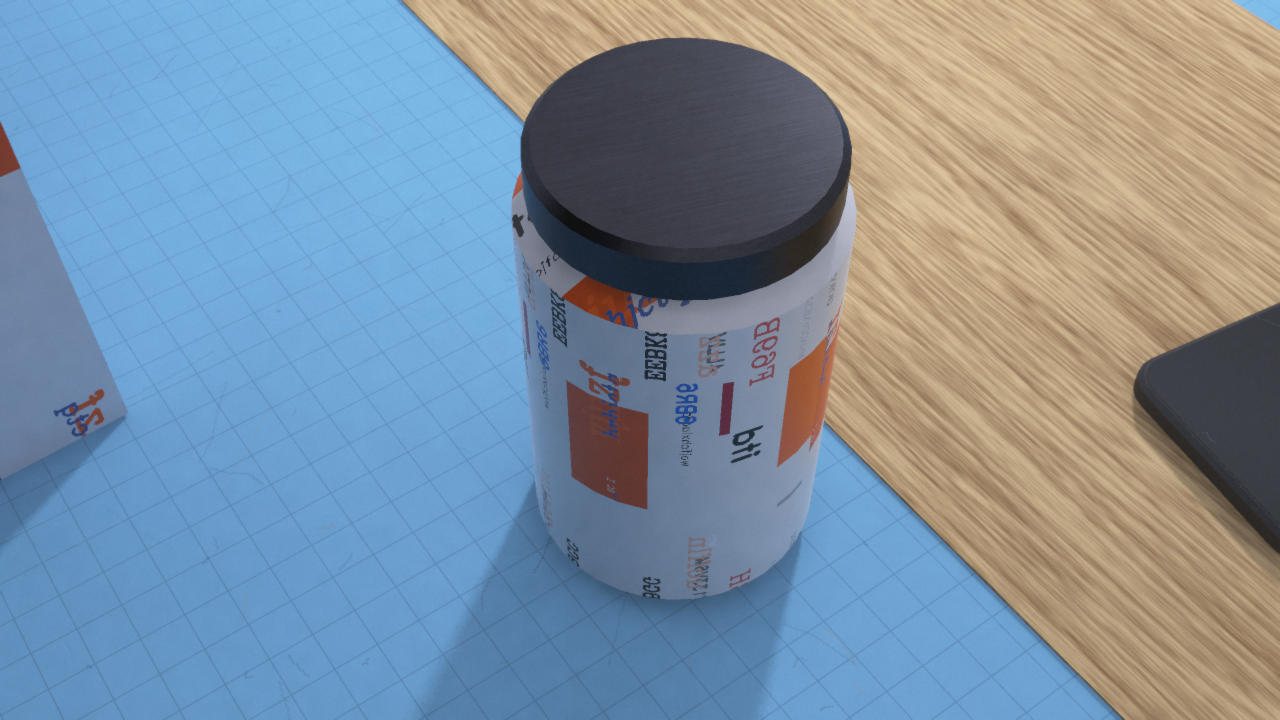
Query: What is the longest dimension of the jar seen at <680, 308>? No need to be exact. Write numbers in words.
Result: Fourteen centimetres
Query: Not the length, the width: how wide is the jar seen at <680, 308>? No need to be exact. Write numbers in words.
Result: Seven centimetres
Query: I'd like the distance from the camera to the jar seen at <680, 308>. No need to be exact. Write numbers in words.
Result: Twenty-nine centimetres
